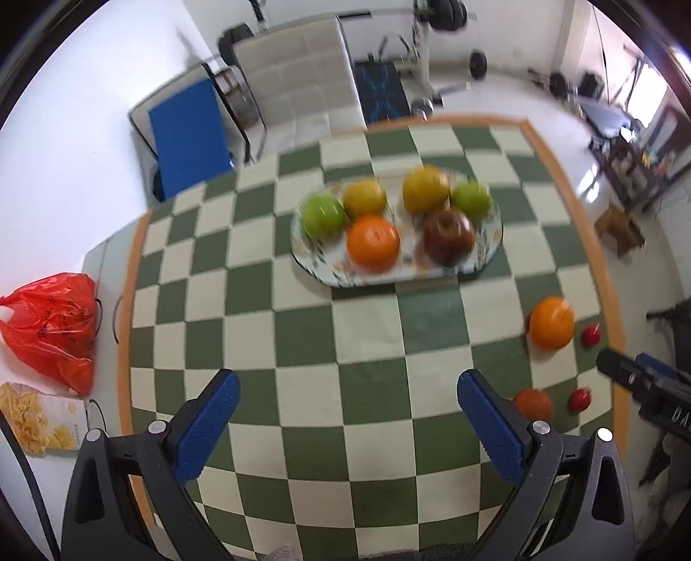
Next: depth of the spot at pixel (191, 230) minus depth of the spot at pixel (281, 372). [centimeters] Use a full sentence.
With the spot at pixel (281, 372) set to zero depth, the spot at pixel (191, 230) sits at 9.8 cm.
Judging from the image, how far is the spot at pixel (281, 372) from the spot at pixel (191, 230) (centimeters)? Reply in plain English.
Straight-line distance, the spot at pixel (281, 372) to the spot at pixel (191, 230): 30.6 cm.
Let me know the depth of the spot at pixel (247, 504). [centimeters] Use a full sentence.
The estimated depth of the spot at pixel (247, 504) from the camera is 25.8 cm.
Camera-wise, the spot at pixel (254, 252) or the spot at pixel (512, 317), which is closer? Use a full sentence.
Between the spot at pixel (254, 252) and the spot at pixel (512, 317), the one more in the foreground is the spot at pixel (512, 317).
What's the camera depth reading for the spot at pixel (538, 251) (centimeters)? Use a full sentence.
The camera depth at the spot at pixel (538, 251) is 29.8 cm.
